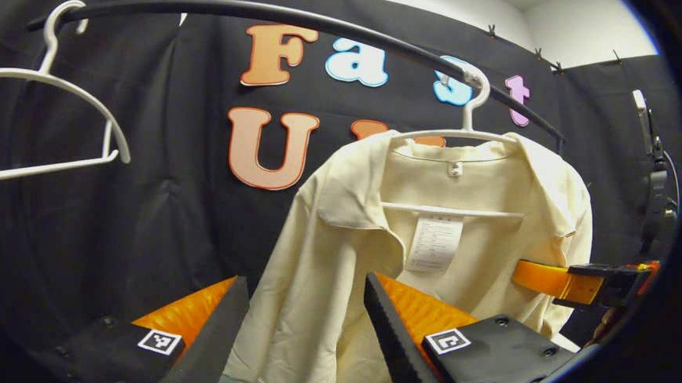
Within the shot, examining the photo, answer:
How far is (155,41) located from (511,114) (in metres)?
1.570

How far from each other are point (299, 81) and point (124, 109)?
60.8 cm

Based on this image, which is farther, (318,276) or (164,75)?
(164,75)

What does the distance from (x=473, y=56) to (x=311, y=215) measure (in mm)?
1201

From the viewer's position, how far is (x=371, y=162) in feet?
0.889

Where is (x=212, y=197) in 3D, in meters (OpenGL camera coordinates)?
(-0.500, -0.036, -0.894)

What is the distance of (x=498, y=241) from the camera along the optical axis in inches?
9.14

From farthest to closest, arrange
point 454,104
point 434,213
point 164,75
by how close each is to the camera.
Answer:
point 454,104, point 164,75, point 434,213

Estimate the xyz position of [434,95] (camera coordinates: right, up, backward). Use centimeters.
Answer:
(38.4, 41.4, -87.6)

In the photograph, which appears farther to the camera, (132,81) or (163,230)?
(163,230)

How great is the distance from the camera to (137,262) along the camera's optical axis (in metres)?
0.608

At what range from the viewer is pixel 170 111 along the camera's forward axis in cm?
73.9

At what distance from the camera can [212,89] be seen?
798 millimetres

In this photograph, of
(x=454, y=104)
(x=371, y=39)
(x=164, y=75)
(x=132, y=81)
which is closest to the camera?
(x=371, y=39)

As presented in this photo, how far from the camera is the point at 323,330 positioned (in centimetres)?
28.0

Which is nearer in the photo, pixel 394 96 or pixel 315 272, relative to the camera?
pixel 315 272

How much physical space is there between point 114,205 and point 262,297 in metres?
0.600

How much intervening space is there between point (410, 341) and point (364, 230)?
19.3 cm

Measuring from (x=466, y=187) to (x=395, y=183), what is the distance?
0.083 metres

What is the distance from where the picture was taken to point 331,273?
0.938 feet

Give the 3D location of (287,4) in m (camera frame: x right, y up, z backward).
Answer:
(-0.209, 0.966, -0.823)

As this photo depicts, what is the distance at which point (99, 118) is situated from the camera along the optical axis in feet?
1.300

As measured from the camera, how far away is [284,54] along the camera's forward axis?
77.8 cm
